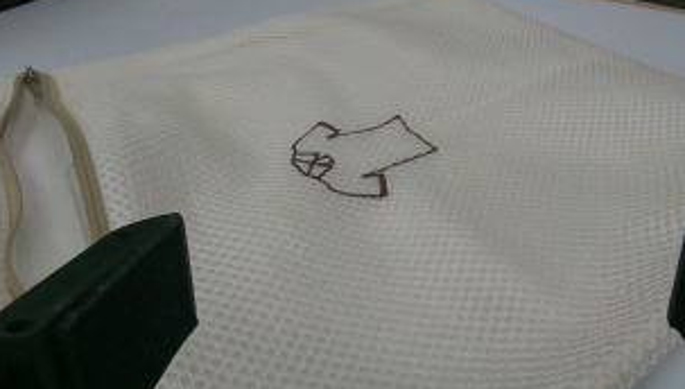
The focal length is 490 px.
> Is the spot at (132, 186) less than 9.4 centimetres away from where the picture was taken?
no
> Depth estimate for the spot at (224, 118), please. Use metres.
0.254 metres or so.
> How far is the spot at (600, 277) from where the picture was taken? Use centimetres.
Maybe 17.0 centimetres.
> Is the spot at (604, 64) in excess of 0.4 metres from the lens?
no
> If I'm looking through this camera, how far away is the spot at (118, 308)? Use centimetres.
7.2 centimetres from the camera.
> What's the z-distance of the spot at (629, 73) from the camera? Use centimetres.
Depth: 25.8 centimetres.
